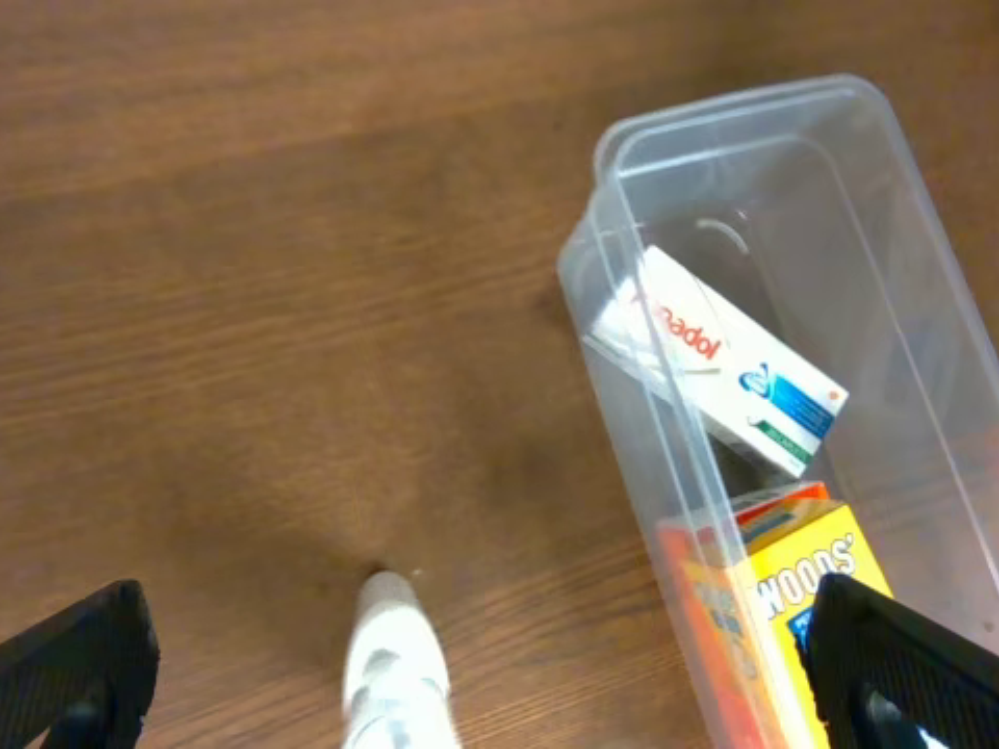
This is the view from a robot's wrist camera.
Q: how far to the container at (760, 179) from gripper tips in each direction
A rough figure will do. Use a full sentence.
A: The hand-frame displacement from the fingertips to the container is 5 inches to the right, 1 inch up and 11 inches forward.
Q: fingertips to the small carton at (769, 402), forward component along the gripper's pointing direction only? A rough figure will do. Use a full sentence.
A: Ignoring sideways offset, the small carton at (769, 402) is ahead of the fingertips along the gripper's pointing direction by 8 inches.
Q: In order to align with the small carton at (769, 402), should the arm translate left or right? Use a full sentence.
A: Measured against the claw, the small carton at (769, 402) lies right.
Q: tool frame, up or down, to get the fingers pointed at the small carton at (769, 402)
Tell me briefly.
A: Go down.
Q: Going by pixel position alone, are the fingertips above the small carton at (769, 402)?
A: No.
